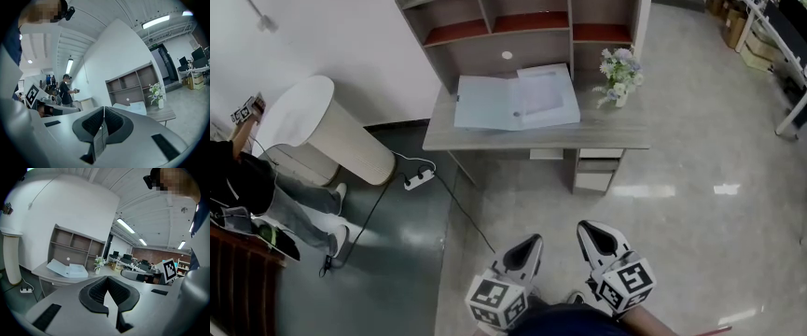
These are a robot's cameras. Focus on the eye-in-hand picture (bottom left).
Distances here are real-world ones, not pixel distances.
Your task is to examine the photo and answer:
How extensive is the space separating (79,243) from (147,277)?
3.115ft

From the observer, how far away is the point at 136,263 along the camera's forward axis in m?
2.38

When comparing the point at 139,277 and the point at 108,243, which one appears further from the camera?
the point at 108,243

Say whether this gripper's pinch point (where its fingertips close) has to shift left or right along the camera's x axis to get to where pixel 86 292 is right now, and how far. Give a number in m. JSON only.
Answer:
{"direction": "left", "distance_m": 0.033}

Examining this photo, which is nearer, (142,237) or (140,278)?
(140,278)

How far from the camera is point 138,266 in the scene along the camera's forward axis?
6.731 feet

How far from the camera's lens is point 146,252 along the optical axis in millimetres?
4004

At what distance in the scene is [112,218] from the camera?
1045 mm

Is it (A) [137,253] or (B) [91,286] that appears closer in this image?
(B) [91,286]

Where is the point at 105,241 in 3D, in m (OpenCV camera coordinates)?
(-0.019, -0.193, 0.926)

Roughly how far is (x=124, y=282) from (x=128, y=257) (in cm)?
287.1

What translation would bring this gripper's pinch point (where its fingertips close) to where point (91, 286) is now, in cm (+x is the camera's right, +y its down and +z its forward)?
(-3.0, -0.2, -4.7)

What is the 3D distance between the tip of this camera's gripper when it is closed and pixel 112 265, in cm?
356.6

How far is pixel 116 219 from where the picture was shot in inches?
86.82

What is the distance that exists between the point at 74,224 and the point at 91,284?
983mm

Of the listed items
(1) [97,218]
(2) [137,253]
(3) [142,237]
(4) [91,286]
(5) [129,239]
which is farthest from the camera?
(2) [137,253]

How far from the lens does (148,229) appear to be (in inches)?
78.50

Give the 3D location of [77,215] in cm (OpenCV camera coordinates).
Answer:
(-50.8, -66.4, 70.2)

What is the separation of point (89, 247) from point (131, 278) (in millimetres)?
759

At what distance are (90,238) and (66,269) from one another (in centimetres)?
61.7

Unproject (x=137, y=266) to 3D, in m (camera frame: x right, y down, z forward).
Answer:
(1.545, 0.717, 2.182)

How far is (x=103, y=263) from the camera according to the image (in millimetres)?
740

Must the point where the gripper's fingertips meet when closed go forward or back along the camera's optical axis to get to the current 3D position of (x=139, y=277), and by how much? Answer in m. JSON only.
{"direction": "forward", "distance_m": 0.020}

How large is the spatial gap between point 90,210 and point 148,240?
432.6cm

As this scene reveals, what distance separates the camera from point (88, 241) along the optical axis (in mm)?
883

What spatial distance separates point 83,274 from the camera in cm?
58.6

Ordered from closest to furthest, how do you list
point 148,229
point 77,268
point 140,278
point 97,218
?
point 140,278 < point 77,268 < point 97,218 < point 148,229
